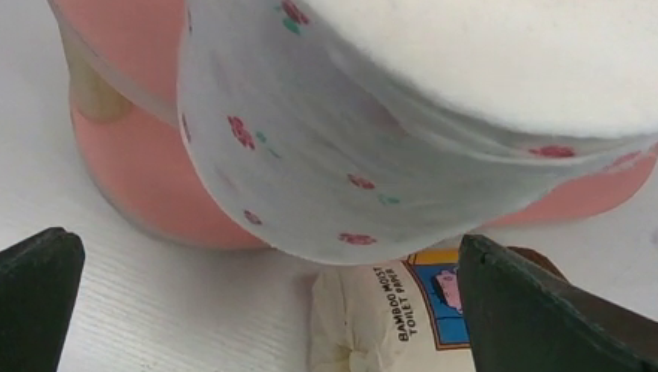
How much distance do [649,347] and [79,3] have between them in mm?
180

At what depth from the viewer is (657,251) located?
468mm

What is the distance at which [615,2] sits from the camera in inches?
3.88

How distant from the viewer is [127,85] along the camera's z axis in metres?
0.201

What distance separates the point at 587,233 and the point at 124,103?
318 millimetres

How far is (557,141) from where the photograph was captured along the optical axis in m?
0.093

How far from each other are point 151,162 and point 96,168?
0.099 ft

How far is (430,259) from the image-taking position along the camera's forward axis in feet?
1.078

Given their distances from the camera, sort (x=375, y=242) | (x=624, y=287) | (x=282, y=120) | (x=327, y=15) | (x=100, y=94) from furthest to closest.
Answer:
(x=624, y=287), (x=100, y=94), (x=375, y=242), (x=282, y=120), (x=327, y=15)

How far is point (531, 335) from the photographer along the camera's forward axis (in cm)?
10.6

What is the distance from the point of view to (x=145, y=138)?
36.0 centimetres

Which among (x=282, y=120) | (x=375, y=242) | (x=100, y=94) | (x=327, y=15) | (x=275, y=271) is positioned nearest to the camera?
(x=327, y=15)

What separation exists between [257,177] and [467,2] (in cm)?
6.7

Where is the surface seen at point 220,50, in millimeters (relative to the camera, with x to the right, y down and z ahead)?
(-21, -26, 121)

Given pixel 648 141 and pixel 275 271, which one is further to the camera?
pixel 275 271

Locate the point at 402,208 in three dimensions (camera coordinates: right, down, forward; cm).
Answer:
(1.4, 0.4, 13.0)

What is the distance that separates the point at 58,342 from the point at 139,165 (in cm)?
22.8

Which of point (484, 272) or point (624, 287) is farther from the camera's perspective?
point (624, 287)

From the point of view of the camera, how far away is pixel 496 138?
0.309 ft

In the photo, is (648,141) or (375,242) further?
(375,242)

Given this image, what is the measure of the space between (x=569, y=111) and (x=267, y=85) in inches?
1.94

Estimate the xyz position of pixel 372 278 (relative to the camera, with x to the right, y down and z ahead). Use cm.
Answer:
(2.0, 4.3, 30.7)

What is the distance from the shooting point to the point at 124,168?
0.352 metres
